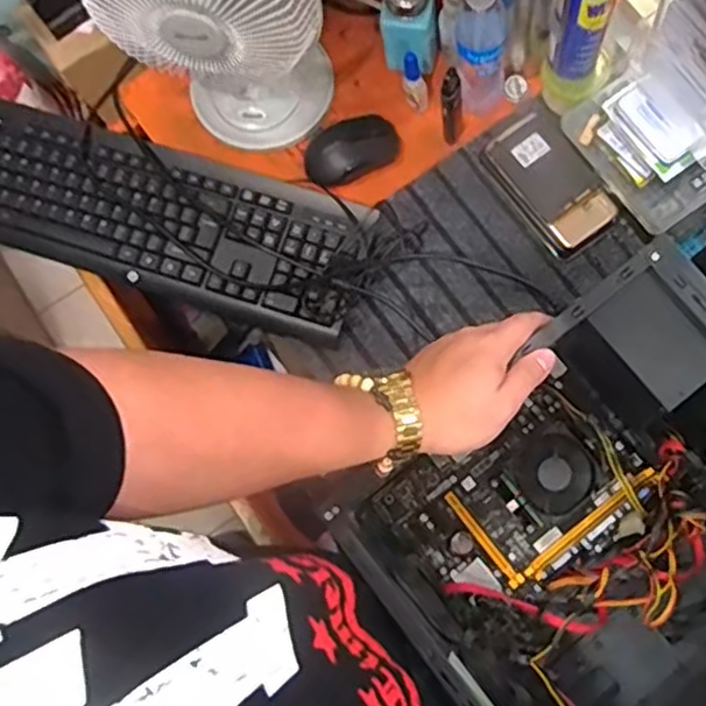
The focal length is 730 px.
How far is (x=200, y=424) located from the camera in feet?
1.355

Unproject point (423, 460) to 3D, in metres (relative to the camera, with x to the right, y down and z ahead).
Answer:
(0.070, 0.105, 0.703)

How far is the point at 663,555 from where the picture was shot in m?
0.606

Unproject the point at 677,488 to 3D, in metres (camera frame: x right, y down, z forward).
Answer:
(0.295, 0.123, 0.627)

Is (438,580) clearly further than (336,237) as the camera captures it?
No

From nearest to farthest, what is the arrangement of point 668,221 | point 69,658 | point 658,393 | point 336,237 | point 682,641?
point 69,658 → point 658,393 → point 682,641 → point 668,221 → point 336,237

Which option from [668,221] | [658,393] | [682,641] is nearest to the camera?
[658,393]

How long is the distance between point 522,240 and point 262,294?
0.891ft

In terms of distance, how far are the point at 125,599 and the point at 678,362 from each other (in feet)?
1.395

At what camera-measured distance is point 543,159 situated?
730 mm

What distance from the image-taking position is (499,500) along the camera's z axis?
674 millimetres

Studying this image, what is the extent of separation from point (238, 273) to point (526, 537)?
1.290 ft

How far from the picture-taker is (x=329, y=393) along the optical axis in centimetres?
47.8

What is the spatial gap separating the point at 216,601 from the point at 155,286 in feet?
1.741

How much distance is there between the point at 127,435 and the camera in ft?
1.278

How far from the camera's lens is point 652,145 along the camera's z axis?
66.9 cm

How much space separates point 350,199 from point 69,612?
58.7 centimetres

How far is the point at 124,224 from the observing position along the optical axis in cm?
81.8

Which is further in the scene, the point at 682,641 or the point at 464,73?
the point at 464,73

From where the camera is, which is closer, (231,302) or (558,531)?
(558,531)

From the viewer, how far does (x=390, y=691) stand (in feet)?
1.414

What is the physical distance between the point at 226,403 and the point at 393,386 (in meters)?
0.137

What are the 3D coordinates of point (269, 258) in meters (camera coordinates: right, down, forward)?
(-0.081, -0.096, 0.776)
